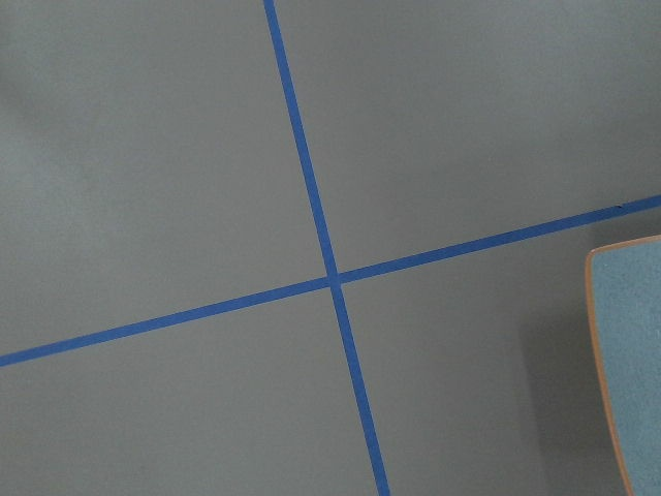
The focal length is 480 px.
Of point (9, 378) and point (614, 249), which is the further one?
point (9, 378)

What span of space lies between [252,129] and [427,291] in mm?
231

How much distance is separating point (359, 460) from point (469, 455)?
9.5 centimetres

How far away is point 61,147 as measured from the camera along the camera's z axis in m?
0.49

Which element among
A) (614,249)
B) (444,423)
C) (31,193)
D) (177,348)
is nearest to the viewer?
(614,249)

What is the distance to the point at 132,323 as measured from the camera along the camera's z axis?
45.5 centimetres

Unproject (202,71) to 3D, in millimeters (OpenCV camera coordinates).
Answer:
(-129, -181, 486)

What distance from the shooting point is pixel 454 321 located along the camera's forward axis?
432 mm

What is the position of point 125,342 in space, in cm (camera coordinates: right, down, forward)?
(-19.4, 8.7, 45.3)

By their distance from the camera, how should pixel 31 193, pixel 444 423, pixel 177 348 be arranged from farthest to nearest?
pixel 31 193
pixel 177 348
pixel 444 423

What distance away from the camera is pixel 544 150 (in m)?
0.45

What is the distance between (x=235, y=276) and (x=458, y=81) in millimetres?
285

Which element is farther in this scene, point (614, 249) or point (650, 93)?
point (650, 93)

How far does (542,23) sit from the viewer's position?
0.47 meters

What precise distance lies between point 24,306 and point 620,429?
53.2 cm

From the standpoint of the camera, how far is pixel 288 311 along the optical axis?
0.45m

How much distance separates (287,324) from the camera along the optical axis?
17.48 inches

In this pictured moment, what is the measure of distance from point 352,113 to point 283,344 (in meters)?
0.23

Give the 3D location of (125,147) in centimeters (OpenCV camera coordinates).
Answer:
(-20.6, -10.3, 48.0)

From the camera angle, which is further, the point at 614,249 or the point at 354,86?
the point at 354,86

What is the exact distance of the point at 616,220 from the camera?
0.43 meters

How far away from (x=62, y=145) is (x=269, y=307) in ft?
0.89

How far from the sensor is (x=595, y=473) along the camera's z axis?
15.96 inches
